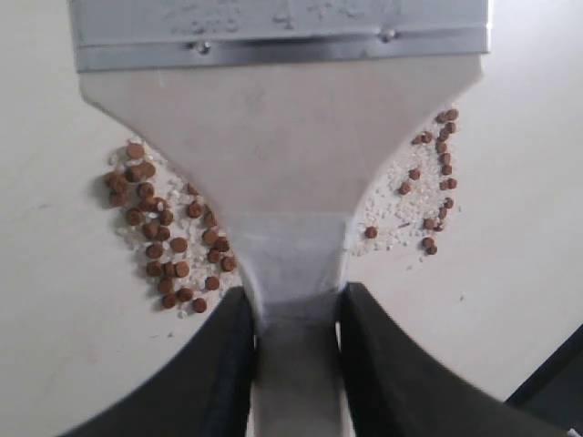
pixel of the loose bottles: loose bottles not found
depth at the ferrule @ 273,45 (inches): 3.9
true distance pixel 31,71 to pixel 393,174 (inches): 7.8
estimated depth of pixel 86,25 (inches): 3.9
